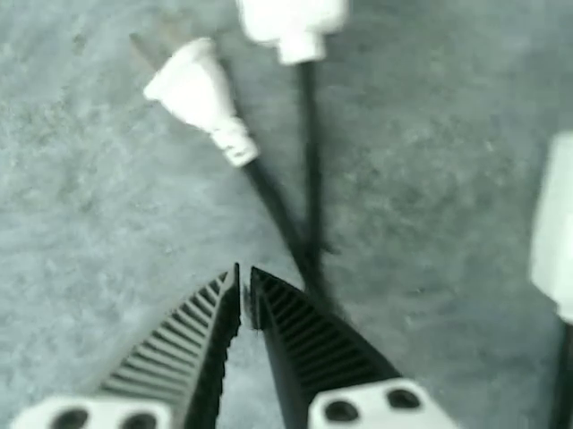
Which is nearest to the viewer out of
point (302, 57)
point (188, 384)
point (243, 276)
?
point (188, 384)

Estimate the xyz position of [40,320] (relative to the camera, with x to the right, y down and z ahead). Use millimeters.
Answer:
(-82, 39, 142)

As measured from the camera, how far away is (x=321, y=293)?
127 mm

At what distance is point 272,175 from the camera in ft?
0.41

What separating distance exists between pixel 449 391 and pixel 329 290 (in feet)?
0.16

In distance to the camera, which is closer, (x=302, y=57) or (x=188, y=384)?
(x=188, y=384)

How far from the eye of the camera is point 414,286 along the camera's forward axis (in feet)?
0.41

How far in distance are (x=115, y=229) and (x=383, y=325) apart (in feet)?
0.30

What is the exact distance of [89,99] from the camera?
0.426 feet

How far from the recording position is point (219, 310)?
10.1 cm

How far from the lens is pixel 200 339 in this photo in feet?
0.30

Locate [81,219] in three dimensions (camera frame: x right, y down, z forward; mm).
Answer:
(-65, 4, 135)

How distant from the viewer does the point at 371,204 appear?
122 mm

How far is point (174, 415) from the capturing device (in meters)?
0.07

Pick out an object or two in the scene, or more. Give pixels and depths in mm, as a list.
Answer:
- free socket (291, 21): 105 mm
- white plug (193, 90): 114 mm

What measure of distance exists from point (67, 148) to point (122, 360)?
0.08 meters

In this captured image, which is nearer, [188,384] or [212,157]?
[188,384]

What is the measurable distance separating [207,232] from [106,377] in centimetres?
5.7
